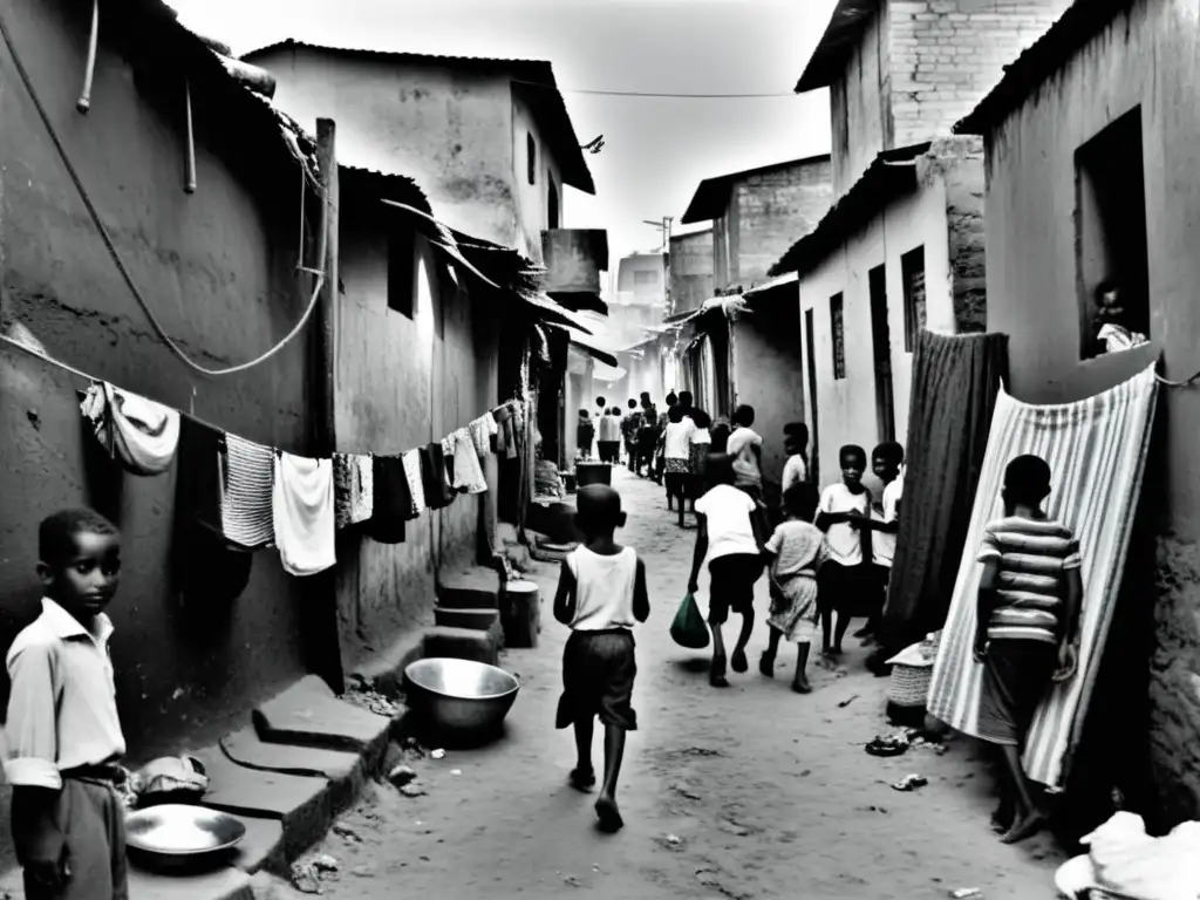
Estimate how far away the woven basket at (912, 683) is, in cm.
721.5
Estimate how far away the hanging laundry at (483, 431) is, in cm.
978.9
